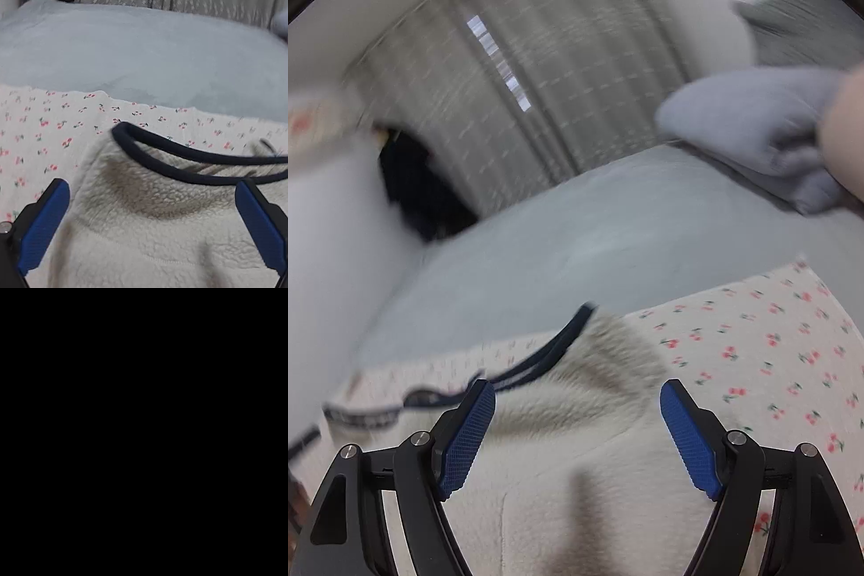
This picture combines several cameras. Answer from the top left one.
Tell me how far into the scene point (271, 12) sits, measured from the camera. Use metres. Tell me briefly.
In camera coordinates, point (271, 12) has a depth of 1.623 m.
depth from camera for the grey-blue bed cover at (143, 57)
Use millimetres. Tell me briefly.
In this image, the depth of the grey-blue bed cover at (143, 57) is roughly 499 mm.
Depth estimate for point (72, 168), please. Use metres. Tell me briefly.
Seen from the camera, point (72, 168) lies at a depth of 0.245 m.
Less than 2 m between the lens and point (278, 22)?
Yes
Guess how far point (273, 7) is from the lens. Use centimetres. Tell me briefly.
Measured from the camera, point (273, 7) is 158.5 cm away.
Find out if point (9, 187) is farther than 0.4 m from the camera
No
